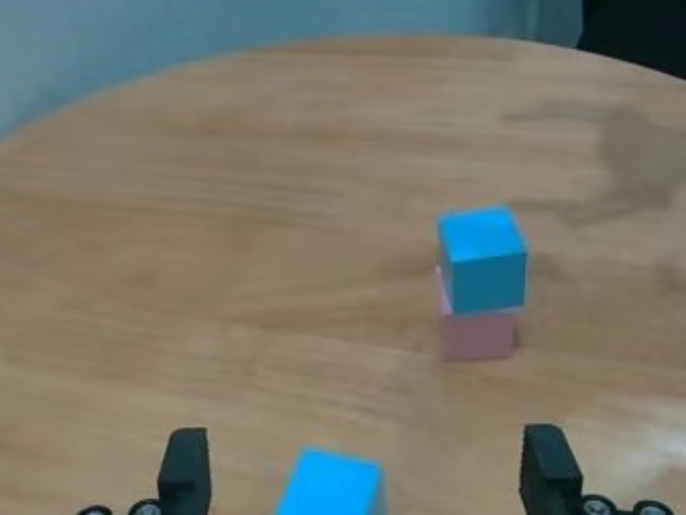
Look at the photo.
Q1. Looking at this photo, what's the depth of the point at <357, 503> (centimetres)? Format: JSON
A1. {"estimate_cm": 27.1}

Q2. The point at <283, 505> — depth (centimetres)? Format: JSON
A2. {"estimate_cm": 27.3}

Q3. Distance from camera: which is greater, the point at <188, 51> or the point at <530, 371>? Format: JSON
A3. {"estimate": "point at <188, 51>"}

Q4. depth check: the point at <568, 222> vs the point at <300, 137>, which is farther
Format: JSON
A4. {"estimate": "point at <300, 137>"}

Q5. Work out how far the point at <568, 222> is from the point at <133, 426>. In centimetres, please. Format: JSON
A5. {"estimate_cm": 23.6}

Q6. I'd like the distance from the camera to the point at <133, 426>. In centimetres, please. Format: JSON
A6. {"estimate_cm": 34.3}

